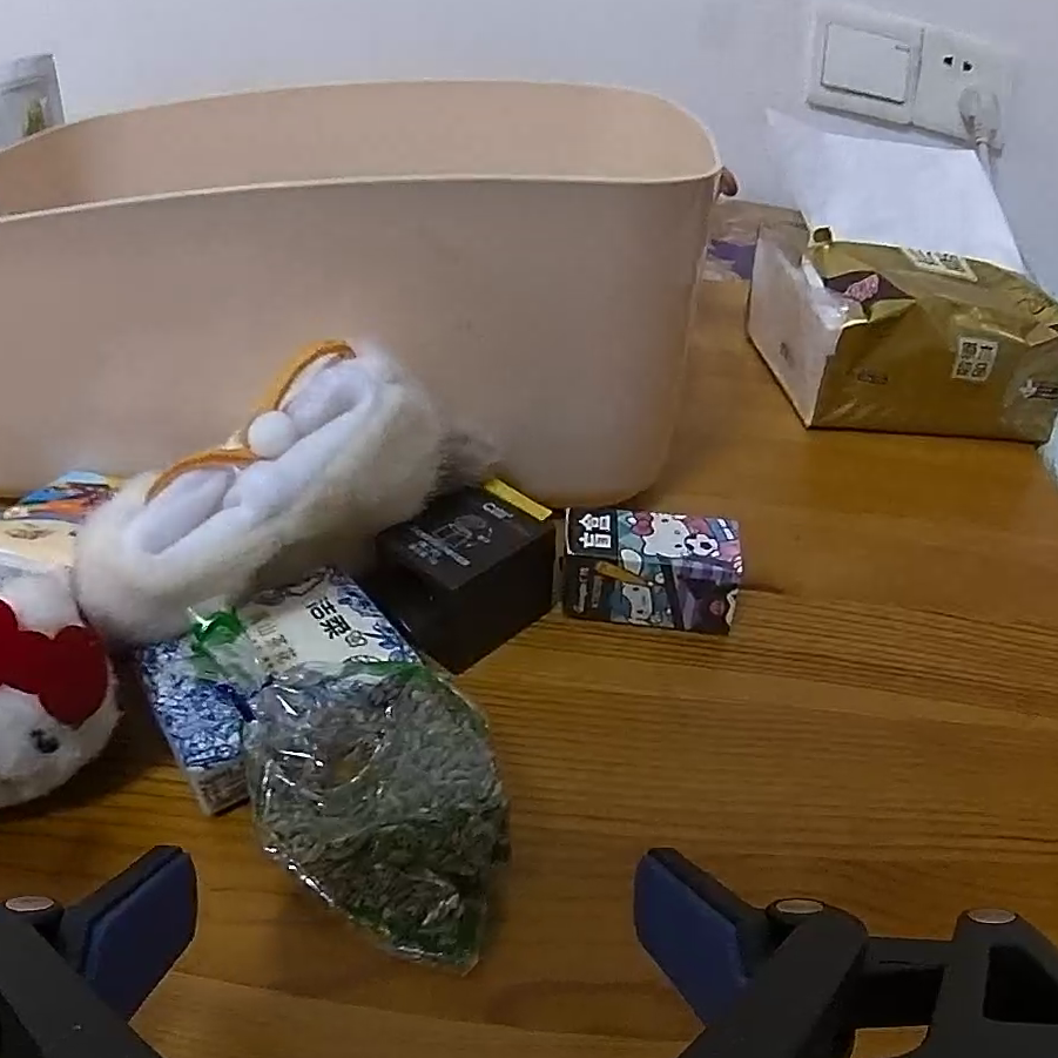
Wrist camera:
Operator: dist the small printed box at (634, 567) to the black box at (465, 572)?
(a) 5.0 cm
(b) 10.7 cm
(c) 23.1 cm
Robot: a
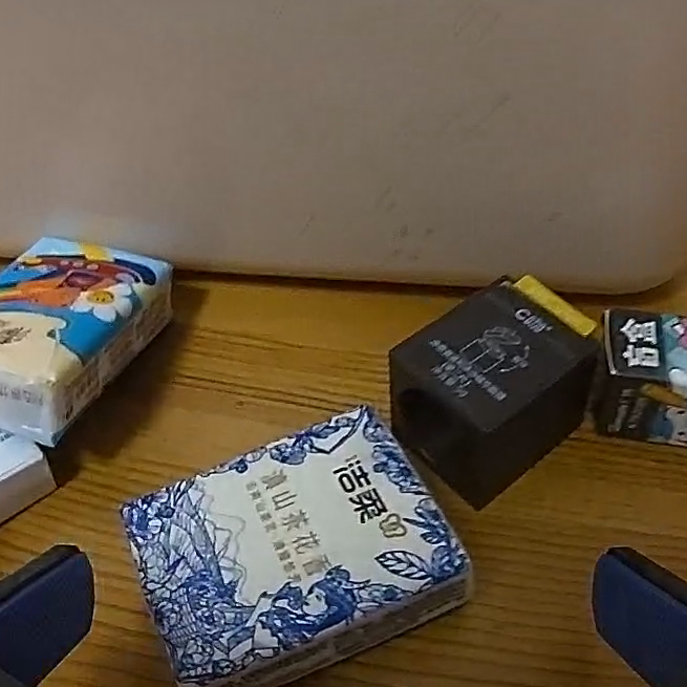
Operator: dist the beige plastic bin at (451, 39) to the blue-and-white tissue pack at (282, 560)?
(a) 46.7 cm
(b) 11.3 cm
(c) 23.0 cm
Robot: b
